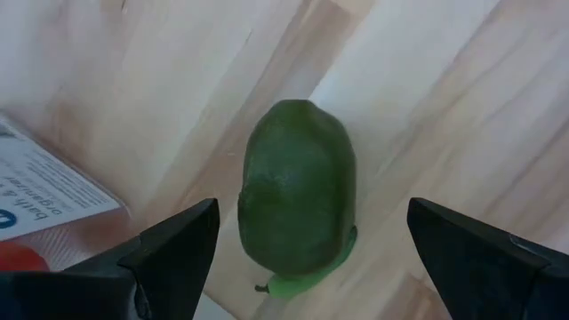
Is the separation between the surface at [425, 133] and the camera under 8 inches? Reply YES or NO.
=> YES
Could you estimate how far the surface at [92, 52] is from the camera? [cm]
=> 16.5 centimeters
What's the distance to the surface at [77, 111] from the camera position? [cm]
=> 17.1 centimeters
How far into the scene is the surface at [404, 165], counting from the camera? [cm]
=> 13.9 centimeters
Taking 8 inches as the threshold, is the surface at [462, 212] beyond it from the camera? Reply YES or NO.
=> NO
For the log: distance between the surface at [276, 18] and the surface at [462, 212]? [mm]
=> 130 millimeters
